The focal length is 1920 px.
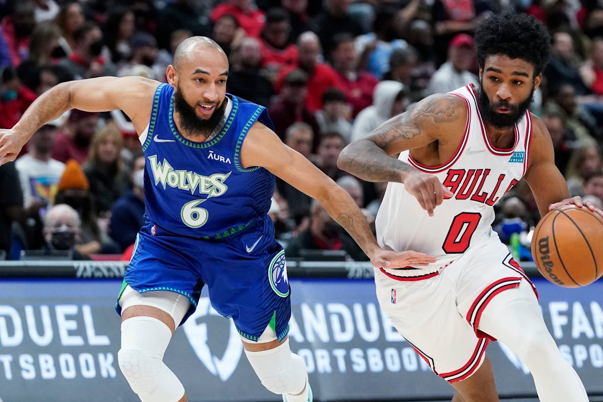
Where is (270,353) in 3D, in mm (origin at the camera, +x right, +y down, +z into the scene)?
(-168, 822, 10336)

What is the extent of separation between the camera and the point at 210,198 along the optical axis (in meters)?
9.72

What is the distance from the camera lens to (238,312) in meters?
10.1

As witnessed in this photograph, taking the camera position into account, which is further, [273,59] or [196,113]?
[273,59]

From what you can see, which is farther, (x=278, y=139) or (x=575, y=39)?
(x=575, y=39)

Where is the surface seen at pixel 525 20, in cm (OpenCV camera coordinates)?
(112, -90, 952)

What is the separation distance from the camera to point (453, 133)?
949cm

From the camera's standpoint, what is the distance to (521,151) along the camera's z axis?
9.72m

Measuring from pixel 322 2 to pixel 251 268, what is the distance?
17.2 metres

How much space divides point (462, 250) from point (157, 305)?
159cm

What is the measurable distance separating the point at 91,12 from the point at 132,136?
353 cm

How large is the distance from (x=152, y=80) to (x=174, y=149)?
0.62 m

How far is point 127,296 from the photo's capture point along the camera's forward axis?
967 centimetres

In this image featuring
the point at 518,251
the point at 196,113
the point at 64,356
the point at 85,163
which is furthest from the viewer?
the point at 85,163

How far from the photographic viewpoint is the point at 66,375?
12.2 metres

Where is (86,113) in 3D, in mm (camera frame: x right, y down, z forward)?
(-2108, -855, 18819)

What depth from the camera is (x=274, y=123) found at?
2055 cm

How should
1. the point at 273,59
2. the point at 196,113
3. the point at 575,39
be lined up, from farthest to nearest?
the point at 575,39, the point at 273,59, the point at 196,113

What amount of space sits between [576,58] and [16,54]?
9.58m

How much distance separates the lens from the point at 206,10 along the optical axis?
25.6 m

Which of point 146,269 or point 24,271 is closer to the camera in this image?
point 146,269

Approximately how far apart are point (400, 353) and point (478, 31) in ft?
13.6

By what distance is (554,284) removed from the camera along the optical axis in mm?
14104
